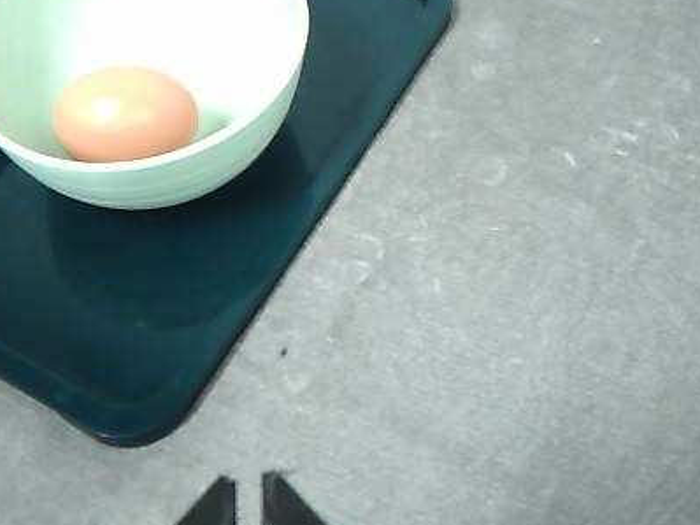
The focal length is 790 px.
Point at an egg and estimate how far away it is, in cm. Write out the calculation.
Location: (128, 111)
Endpoints: (53, 113), (197, 113)
Apparent size = 197 - 53 = 144 px
Actual size ≈ 5.6 cm
Depth = focal length × actual size / apparent size = 790 × 5.6 / 144 = 30.7 cm
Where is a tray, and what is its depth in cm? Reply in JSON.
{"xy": [109, 313], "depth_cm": 30.7}
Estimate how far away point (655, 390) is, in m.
0.276
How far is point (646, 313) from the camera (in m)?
0.290
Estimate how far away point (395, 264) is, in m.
0.311
